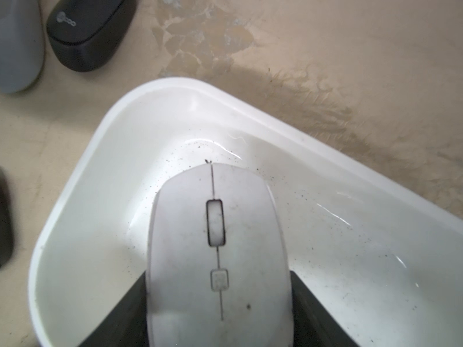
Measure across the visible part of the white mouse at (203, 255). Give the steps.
Real span ≈ 5.5 cm
Endpoints: (148, 255), (286, 255)
Span in the image = 286 - 148 = 138 px
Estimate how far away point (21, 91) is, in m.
0.210
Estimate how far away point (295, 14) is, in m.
0.173
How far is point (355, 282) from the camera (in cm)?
14.8
